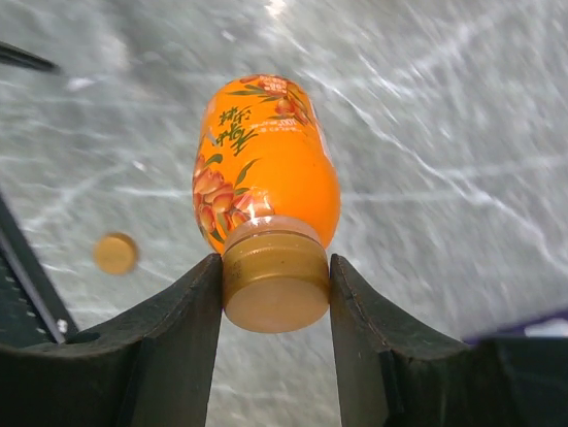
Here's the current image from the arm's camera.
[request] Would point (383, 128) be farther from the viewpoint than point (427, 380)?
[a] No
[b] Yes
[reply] [b] Yes
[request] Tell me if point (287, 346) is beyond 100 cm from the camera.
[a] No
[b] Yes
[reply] [a] No
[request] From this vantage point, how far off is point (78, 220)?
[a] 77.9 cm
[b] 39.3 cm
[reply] [b] 39.3 cm
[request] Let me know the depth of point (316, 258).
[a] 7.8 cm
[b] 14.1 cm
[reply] [b] 14.1 cm
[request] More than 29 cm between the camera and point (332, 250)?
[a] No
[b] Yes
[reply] [b] Yes
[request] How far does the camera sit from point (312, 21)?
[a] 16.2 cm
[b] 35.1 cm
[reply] [b] 35.1 cm
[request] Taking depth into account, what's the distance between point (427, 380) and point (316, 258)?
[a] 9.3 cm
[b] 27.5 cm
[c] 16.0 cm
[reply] [a] 9.3 cm
